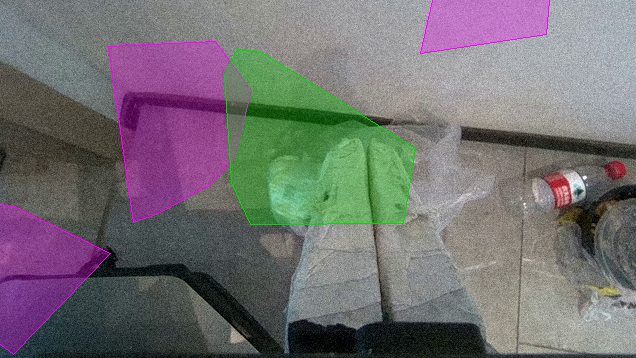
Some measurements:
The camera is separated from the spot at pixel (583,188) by 62.1 centimeters.
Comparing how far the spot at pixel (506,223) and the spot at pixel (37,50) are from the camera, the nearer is the spot at pixel (37,50).
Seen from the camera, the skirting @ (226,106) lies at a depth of 74.9 centimeters.
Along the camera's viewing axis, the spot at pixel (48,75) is 57.4 centimeters out.
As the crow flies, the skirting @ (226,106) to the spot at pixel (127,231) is 32.0 centimeters.
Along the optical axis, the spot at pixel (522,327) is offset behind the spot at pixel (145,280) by 15.1 centimeters.
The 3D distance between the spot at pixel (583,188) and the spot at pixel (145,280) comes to 72.1 centimeters.
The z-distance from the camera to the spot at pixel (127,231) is 73.2 centimeters.
